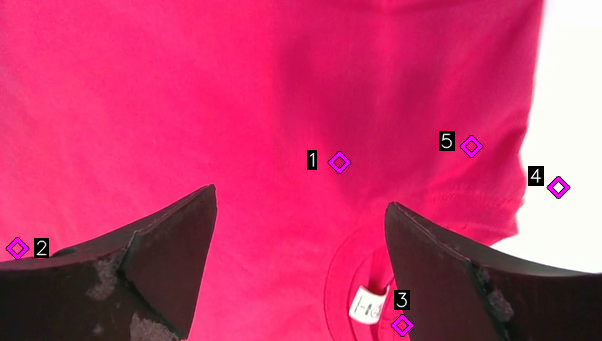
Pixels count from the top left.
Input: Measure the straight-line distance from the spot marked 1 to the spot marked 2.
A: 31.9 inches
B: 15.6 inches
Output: B: 15.6 inches
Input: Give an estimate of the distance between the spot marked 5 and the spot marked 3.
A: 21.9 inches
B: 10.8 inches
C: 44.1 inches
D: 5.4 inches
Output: D: 5.4 inches
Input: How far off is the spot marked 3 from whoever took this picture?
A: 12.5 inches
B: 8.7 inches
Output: B: 8.7 inches
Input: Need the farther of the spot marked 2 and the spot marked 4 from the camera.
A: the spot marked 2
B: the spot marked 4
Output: A: the spot marked 2
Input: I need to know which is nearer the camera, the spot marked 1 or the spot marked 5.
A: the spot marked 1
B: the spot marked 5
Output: B: the spot marked 5
